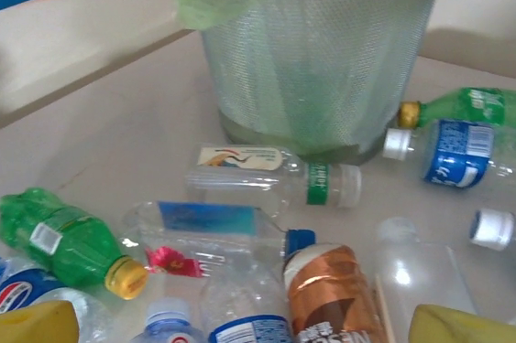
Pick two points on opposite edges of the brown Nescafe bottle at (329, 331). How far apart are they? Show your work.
True size ≈ 5.3 cm
Edge pixels: (295, 337), (379, 323)
Size in the image = sqrt((379 - 295)^2 + (337 - 323)^2) = 85 px
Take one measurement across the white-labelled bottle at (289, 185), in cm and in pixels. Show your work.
True size ≈ 15.6 cm
Edge pixels: (193, 165), (359, 200)
Size in the image = sqrt((359 - 193)^2 + (200 - 165)^2) = 170 px
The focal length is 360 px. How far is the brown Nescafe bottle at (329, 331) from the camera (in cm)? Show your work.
Depth = focal length * true size / size in the image = 360 * 5.3 / 85 = 22.4 cm
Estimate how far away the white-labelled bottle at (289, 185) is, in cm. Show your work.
Depth = focal length * true size / size in the image = 360 * 15.6 / 170 = 33.0 cm
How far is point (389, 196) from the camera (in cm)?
36.2
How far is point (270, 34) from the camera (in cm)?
28.4
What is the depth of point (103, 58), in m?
0.665
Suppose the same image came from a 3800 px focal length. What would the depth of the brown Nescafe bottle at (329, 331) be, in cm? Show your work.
Depth = focal length * true size / size in the image = 3800 * 5.3 / 85 = 236.9 cm
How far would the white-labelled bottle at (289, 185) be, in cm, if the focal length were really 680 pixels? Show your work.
Depth = focal length * true size / size in the image = 680 * 15.6 / 170 = 62.4 cm
